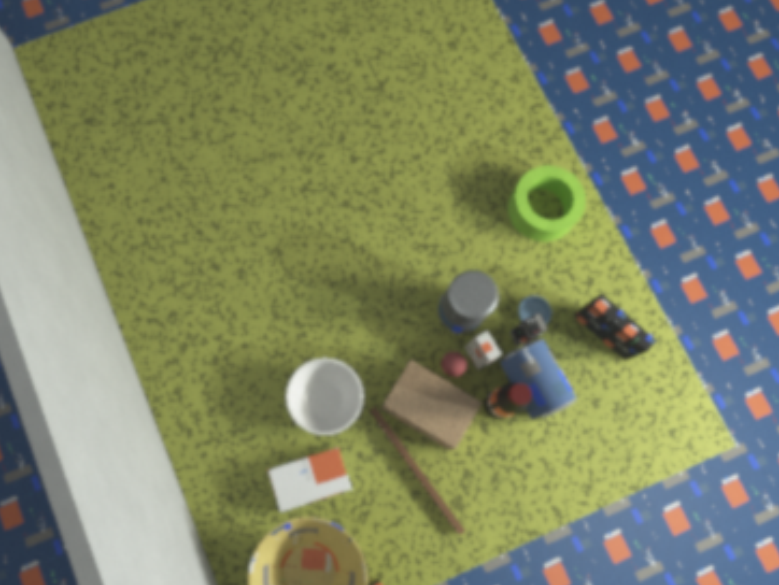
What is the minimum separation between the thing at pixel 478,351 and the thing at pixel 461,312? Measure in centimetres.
2 centimeters
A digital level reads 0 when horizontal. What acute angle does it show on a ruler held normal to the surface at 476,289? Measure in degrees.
90 degrees
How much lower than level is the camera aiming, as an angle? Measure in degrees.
73 degrees
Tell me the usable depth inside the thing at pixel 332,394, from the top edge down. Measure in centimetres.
4 centimeters
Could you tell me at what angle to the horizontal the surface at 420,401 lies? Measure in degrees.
0 degrees
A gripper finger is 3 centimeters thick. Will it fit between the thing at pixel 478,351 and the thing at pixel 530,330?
Yes
